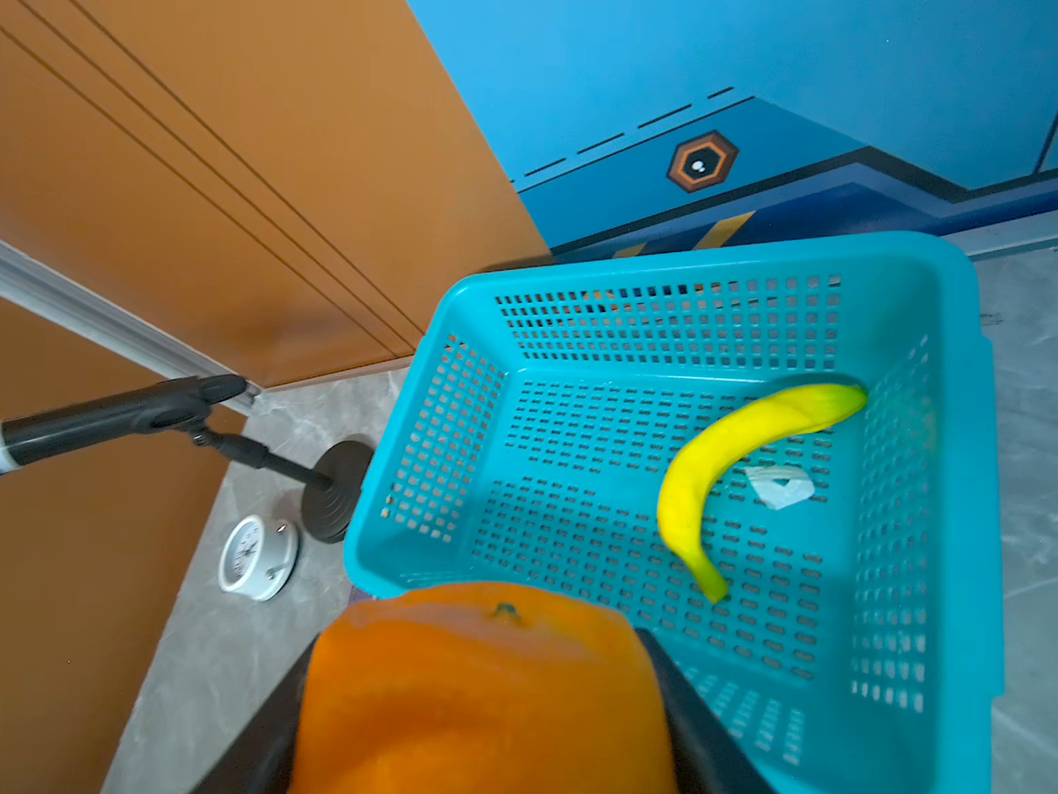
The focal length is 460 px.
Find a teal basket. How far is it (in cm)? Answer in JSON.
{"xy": [574, 367], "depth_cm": 43.0}
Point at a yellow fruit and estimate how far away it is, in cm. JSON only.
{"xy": [799, 410], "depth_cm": 29.6}
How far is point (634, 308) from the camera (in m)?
0.348
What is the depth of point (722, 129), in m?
0.309
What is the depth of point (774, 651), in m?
0.273
